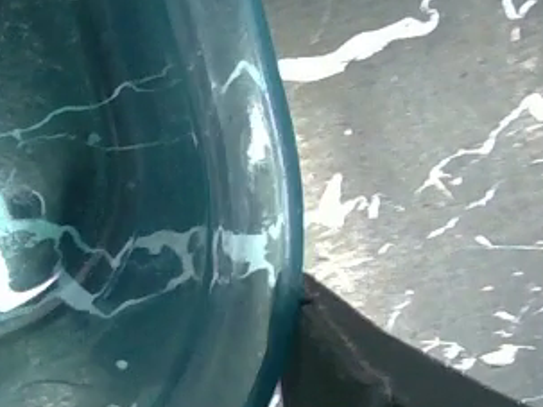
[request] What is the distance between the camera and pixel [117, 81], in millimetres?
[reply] About 195 mm from the camera.
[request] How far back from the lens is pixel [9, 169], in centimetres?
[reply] Close to 19 cm.
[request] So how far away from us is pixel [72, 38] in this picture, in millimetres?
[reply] Pixel [72, 38] sits about 192 mm away.
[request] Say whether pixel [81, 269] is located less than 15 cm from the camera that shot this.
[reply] no
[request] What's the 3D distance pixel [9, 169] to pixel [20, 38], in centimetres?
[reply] Looks like 3 cm.
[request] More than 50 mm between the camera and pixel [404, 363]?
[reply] yes
